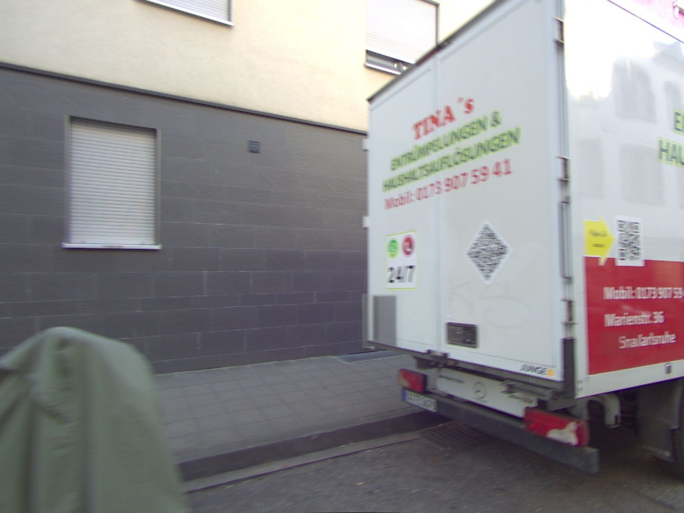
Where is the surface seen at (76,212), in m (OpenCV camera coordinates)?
(-3.00, -0.48, 4.91)

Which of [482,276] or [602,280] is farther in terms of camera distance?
[482,276]

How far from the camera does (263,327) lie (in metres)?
5.84

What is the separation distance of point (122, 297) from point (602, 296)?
4874 mm

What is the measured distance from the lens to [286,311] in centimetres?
600

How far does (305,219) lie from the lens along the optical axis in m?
6.11

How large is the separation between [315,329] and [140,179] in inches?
118

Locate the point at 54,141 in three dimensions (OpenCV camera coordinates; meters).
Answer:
(-3.12, -1.20, 4.73)

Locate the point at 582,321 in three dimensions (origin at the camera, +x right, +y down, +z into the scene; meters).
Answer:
(1.32, 0.34, 2.25)

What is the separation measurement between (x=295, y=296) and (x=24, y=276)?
10.0 ft

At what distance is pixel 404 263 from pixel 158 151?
11.4 ft

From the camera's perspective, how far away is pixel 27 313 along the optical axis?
460cm

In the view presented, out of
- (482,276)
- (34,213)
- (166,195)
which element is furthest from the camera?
(166,195)

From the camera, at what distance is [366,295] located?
398 centimetres

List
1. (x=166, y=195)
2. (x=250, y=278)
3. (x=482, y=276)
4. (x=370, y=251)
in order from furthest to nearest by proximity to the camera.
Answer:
(x=250, y=278) > (x=166, y=195) > (x=370, y=251) > (x=482, y=276)

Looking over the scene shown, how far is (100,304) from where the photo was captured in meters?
4.91

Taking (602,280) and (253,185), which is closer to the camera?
(602,280)

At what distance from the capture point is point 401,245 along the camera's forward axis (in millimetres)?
3565

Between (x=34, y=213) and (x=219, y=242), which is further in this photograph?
(x=219, y=242)

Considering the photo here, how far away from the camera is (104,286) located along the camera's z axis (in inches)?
194

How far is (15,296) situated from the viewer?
4.56 meters

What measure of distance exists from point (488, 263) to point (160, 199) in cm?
411

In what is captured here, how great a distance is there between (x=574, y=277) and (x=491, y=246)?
1.80 ft
